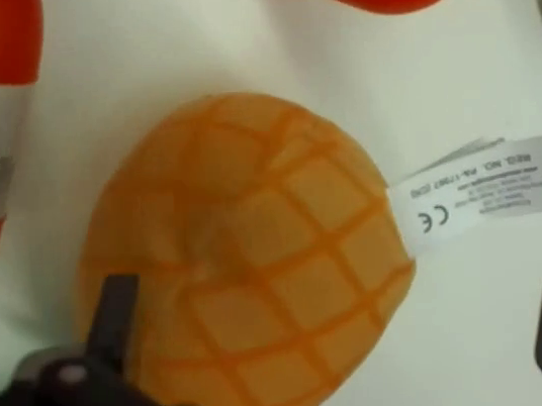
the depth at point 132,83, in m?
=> 0.219 m
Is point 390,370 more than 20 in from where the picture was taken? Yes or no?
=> No
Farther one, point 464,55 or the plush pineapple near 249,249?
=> Point 464,55
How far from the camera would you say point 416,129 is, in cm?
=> 27.5 cm
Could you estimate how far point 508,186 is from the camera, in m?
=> 0.198 m
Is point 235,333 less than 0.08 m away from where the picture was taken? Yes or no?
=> No
